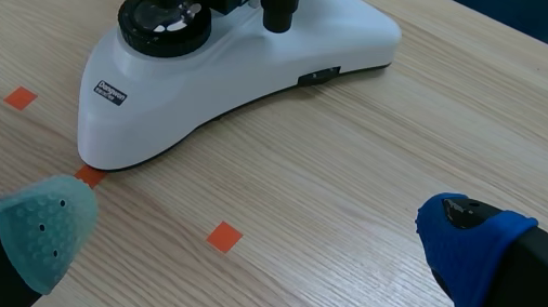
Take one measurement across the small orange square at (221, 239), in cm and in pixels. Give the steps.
Actual size ≈ 2.0 cm
Edges: (214, 247), (233, 227)
Size in the image = √((233 - 214)² + (247 - 227)²) = 28 px
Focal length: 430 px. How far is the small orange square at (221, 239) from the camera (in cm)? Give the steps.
Depth = focal length × actual size / size in the image = 430 × 2.0 / 28 = 30.7 cm
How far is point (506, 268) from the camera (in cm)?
8.7
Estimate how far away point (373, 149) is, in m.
0.37
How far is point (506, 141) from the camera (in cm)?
38.8
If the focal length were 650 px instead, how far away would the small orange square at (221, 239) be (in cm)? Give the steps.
Depth = focal length × actual size / size in the image = 650 × 2.0 / 28 = 46.4 cm
